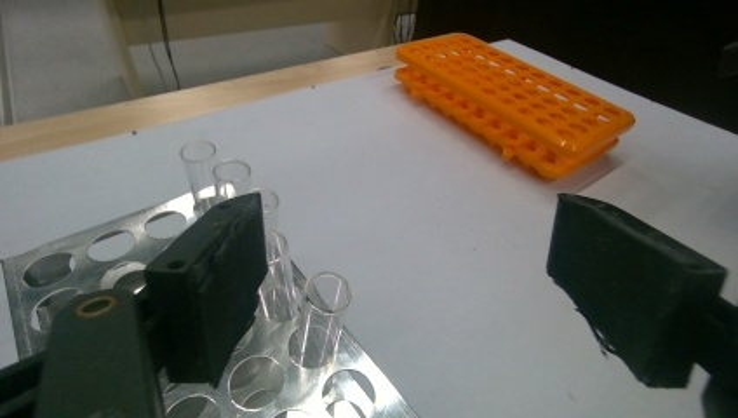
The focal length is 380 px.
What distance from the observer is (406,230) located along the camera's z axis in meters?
0.297

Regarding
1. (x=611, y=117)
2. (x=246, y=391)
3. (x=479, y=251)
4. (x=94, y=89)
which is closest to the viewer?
(x=246, y=391)

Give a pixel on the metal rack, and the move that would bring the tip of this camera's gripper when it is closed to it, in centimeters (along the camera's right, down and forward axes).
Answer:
[53, 269], offset (-14.5, 2.4, 4.9)

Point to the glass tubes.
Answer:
[319,316]

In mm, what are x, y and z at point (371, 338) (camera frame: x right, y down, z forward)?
(2, 78, 229)

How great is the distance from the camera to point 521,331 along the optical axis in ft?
0.794

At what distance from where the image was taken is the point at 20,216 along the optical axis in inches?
10.60

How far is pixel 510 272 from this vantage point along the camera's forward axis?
277mm

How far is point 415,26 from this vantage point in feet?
4.970

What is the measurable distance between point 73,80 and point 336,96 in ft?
6.296

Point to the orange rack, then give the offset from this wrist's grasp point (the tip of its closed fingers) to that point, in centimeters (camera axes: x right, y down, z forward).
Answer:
(512, 100), offset (13.3, -11.0, 26.3)

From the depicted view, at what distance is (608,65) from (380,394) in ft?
4.055

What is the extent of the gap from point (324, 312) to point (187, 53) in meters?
2.262

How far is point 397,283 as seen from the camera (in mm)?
260

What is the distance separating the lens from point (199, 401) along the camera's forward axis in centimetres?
12.9

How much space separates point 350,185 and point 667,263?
10.87 inches

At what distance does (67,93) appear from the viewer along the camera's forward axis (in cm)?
166.3

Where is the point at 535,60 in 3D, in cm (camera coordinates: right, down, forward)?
(25.8, -23.1, 58.3)

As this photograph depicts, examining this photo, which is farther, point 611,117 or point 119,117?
point 119,117

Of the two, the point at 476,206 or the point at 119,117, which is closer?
the point at 476,206
